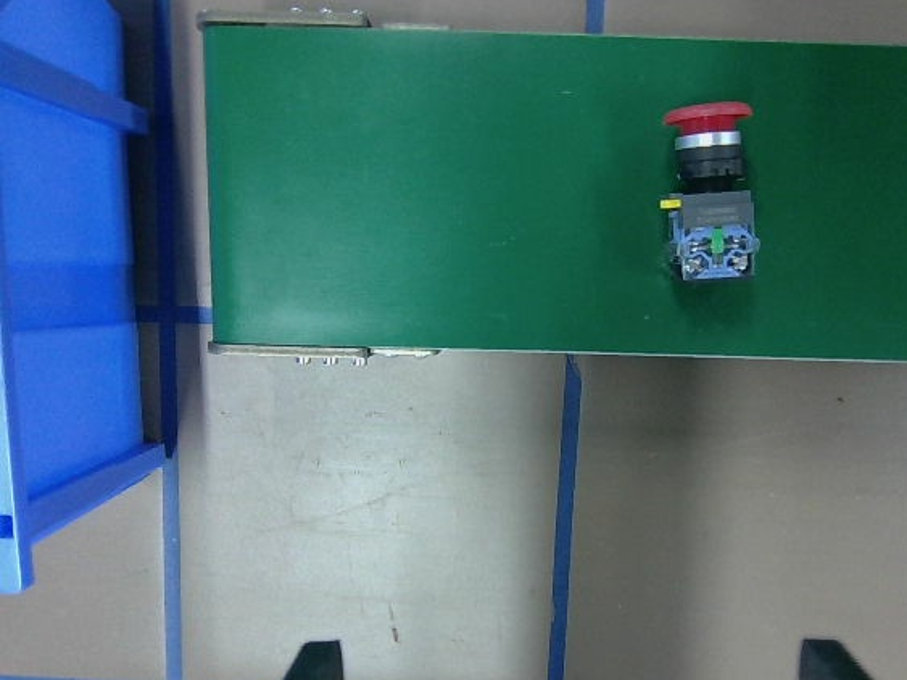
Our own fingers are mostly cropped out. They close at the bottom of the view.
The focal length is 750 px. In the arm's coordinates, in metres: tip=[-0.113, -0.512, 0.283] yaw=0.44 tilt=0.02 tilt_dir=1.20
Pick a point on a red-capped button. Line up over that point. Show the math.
Red-capped button: pixel (699, 118)
Going straight down, the gripper lands at: (537, 433)
Offset right in the picture ≈ 0.075 m
Offset up in the picture ≈ 0.159 m
Picture right, in the arm's axes = (cos(yaw), sin(yaw)) = (cos(0.44), sin(0.44)) = (0.905, 0.426)
Picture up, in the arm's axes = (-sin(yaw), cos(yaw)) = (-0.426, 0.905)
Move = offset right × picture right + offset up × picture up = 0.075 × (0.905, 0.426) + 0.159 × (-0.426, 0.905) = (0.000, 0.176) m
New position = tip + move = (-0.113, -0.512) + (0.000, 0.176) = (-0.113, -0.336) m
Length of the move = √(0.000² + 0.176²) = 0.176 m
Already lined up (within 0.02 m)? 0.176 ≥ 0.02, so no
